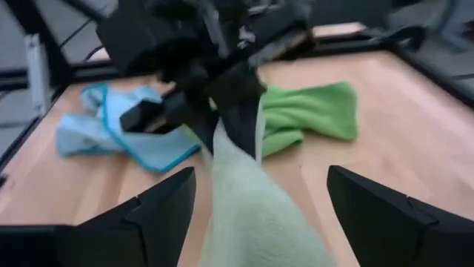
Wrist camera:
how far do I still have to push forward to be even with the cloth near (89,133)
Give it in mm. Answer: 216mm.
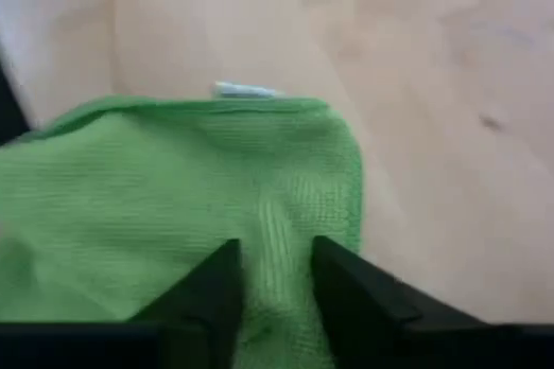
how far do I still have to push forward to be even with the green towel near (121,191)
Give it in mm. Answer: 7mm.
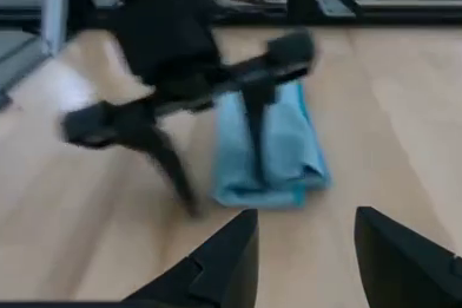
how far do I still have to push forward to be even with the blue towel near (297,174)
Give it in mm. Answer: 168mm.
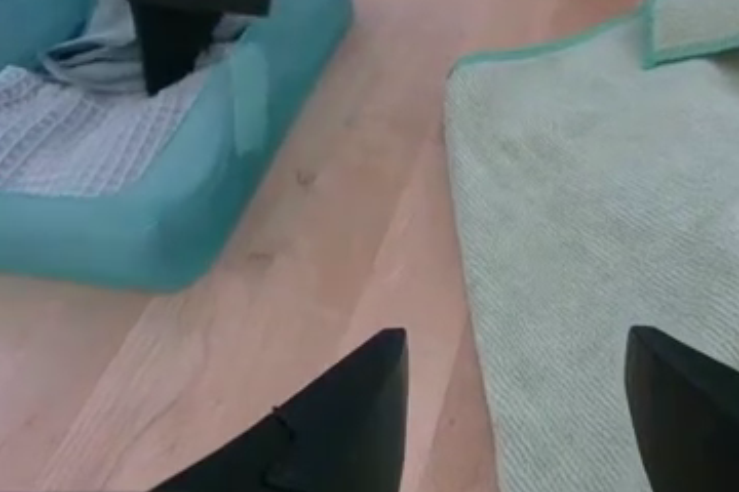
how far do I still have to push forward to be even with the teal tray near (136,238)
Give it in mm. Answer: 153mm.
